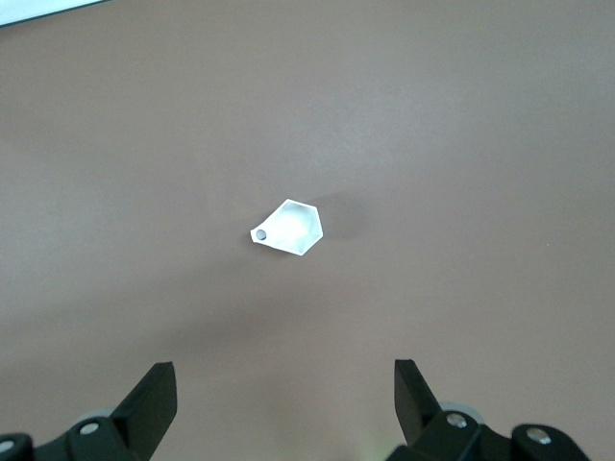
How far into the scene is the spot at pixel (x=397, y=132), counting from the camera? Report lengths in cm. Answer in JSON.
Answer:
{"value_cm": 63.4}
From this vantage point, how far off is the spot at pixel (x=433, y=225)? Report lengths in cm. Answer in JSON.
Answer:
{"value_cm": 65.3}
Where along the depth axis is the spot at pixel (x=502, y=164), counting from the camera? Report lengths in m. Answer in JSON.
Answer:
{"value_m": 0.640}
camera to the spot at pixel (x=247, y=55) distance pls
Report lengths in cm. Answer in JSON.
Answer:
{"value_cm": 61.9}
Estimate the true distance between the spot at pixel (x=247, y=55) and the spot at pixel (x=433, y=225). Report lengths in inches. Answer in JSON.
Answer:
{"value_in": 17.0}
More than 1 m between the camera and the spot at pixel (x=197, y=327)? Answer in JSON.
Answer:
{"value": false}
